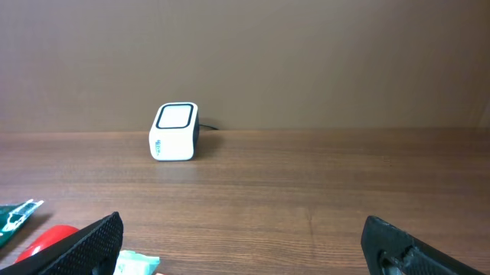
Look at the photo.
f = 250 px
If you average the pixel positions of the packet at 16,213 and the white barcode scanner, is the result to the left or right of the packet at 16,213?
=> right
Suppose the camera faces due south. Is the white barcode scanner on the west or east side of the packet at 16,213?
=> west
